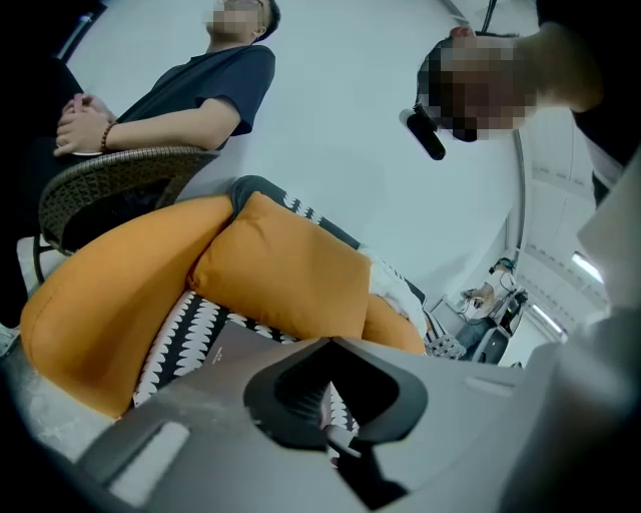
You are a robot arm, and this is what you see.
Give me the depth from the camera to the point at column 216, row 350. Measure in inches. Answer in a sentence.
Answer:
The point at column 216, row 350 sits about 7.3 inches away.
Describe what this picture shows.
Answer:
A black gripper points toward orange cushions and a black-and-white patterned cloth in a white-walled room, with one person in a wicker chair on the left, another leaning in at the upper right, and someone else in the background.
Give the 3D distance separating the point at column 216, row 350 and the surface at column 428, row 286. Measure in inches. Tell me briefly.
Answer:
Straight line: 56.2 inches.
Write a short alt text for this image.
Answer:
A tilted wide-angle view past a gripper toward orange cushions, with people nearby.
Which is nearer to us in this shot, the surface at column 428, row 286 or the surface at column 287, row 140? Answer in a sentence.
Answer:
The nearer one is the surface at column 287, row 140.
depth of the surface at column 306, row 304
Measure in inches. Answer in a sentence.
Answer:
The depth is 12.7 inches.
